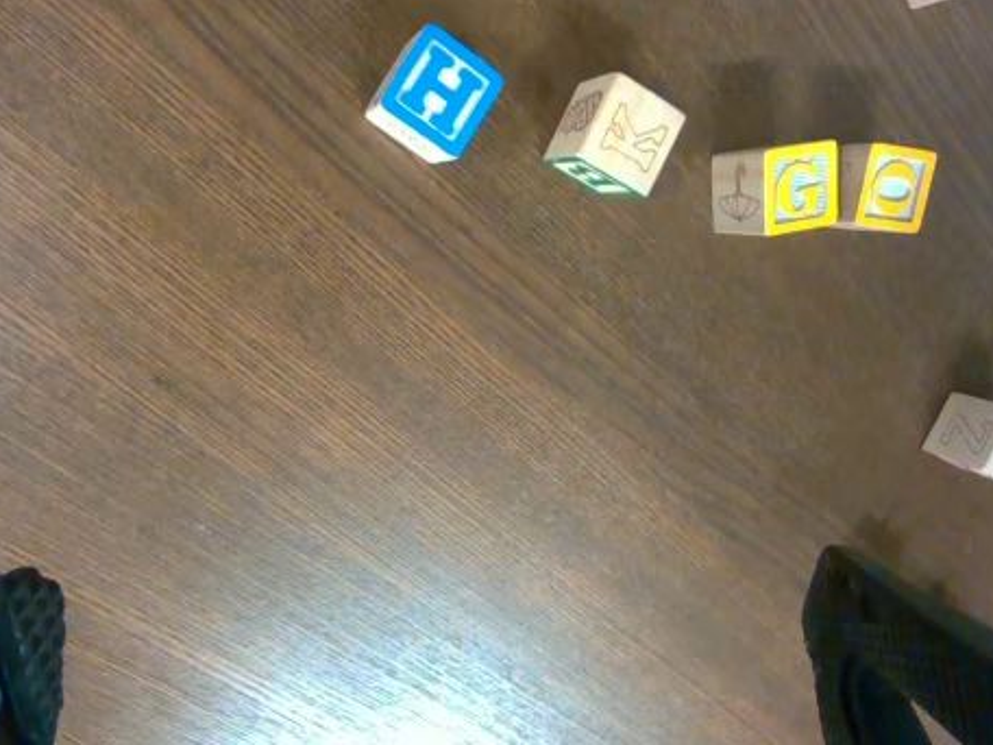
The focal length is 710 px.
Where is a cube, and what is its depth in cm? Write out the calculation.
Pixel: (438, 92)
Opposite edges: (395, 68), (480, 125)
Span in pixels = sqrt((480 - 395)**2 + (125 - 68)**2) = 102 px
True span ~ 3.1 cm
Distance from the camera = focal length * true span / span in pixels = 710 * 3.1 / 102 = 21.6 cm
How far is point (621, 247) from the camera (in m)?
0.274
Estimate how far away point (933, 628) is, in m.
0.073
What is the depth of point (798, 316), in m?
0.298
